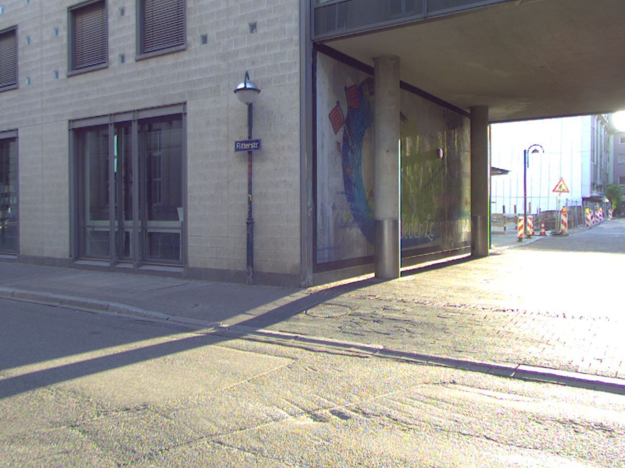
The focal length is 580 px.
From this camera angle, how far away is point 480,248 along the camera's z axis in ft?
56.8

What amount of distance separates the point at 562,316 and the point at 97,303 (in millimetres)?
6758

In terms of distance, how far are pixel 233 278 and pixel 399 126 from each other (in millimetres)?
5324

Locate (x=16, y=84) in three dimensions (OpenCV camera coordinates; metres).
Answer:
(-7.65, -3.71, 14.39)

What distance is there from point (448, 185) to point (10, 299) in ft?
37.5

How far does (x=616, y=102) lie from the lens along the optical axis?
17.7 m

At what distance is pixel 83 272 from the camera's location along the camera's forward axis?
40.5ft

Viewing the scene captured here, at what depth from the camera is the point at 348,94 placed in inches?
445

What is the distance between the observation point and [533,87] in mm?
15068

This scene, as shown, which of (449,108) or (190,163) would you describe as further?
(449,108)

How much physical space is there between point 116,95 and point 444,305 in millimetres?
8396

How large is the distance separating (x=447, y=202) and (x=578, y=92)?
434 cm

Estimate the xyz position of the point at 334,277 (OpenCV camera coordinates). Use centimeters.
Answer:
(39, 78, 1093)

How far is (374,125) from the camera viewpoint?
12.1 metres

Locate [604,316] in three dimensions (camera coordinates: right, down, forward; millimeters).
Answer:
(3615, 980, 7613)

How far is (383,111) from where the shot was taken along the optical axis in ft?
37.5

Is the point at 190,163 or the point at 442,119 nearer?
the point at 190,163

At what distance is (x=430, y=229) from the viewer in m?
15.3

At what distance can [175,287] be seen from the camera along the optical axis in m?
10.2

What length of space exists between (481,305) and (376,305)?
4.70ft

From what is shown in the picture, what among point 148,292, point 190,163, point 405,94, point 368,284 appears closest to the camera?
point 148,292

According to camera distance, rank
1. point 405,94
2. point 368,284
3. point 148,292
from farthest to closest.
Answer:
point 405,94 > point 368,284 > point 148,292

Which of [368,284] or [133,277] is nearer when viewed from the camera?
[368,284]
